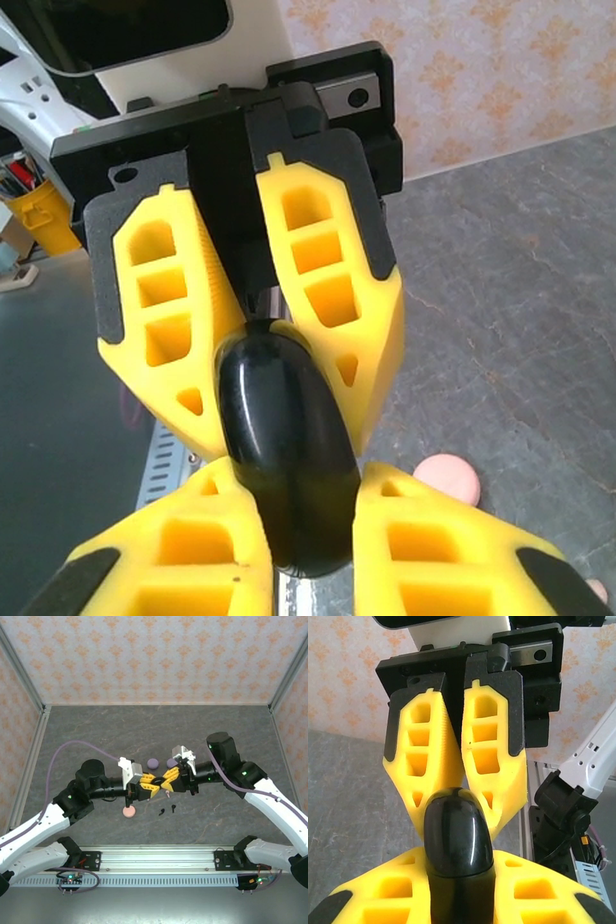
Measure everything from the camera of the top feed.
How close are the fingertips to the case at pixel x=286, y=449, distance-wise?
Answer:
About 1.9 cm
